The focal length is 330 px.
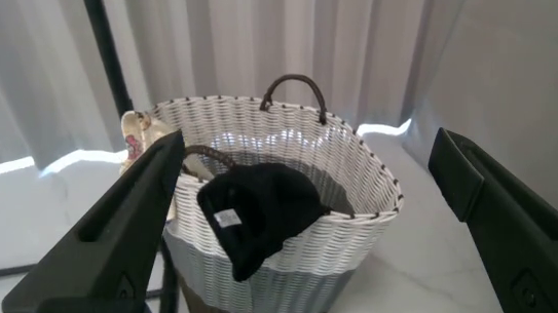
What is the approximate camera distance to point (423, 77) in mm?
1329

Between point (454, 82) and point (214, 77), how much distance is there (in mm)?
867

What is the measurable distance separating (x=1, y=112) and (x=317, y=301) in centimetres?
125.6

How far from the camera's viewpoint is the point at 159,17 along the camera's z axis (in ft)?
3.509

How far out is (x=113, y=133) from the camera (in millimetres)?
1291

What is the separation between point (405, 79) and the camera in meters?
1.351

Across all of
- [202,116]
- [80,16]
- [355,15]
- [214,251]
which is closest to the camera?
[214,251]

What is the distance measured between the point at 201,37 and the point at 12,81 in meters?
0.643

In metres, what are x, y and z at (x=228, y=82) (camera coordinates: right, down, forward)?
(-0.189, -0.282, 1.260)

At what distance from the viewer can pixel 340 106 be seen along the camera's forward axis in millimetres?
1385

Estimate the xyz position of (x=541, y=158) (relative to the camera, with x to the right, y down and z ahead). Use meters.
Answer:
(0.689, 0.005, 0.856)

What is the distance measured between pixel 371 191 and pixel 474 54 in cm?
80.0

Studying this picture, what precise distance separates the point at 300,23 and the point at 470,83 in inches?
23.97

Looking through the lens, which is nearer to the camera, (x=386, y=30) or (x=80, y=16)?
(x=80, y=16)

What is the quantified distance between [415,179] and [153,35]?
1039 millimetres

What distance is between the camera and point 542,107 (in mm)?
856

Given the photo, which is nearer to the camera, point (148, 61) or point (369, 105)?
point (148, 61)

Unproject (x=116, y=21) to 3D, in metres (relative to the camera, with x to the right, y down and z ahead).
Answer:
(-0.515, -0.432, 1.048)

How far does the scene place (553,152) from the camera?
32.60 inches

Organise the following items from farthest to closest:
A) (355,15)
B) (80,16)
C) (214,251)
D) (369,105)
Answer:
1. (369,105)
2. (355,15)
3. (80,16)
4. (214,251)

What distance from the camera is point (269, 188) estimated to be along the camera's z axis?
1.211 feet

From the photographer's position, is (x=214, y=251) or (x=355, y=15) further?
(x=355, y=15)

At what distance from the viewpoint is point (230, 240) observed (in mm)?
405
